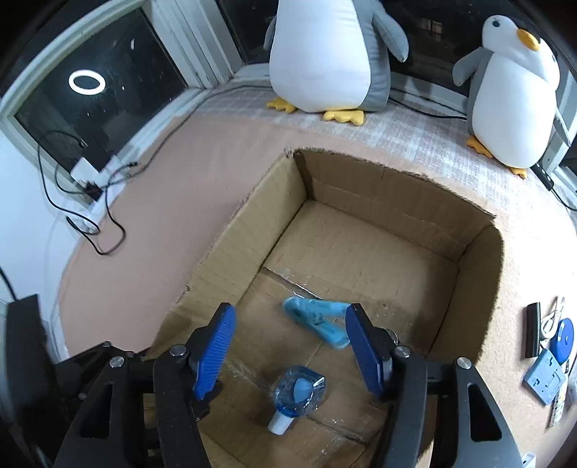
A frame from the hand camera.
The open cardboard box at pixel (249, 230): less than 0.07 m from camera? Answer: No.
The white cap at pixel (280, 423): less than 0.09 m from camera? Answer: No.
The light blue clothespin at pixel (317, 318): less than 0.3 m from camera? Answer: Yes.
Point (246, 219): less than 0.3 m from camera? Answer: Yes.
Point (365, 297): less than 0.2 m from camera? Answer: Yes.
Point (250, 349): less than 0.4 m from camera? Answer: Yes.
